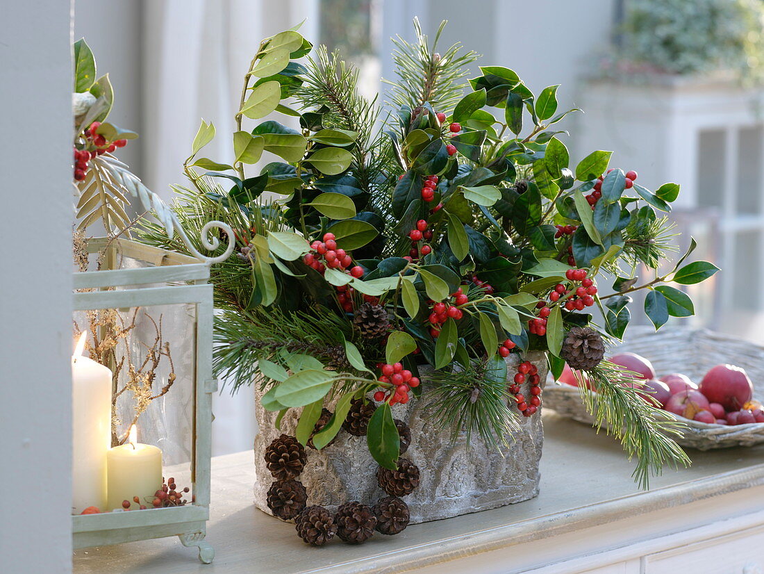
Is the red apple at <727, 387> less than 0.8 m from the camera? Nope.
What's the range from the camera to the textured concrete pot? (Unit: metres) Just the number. 1.36
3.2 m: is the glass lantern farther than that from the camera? Nope.
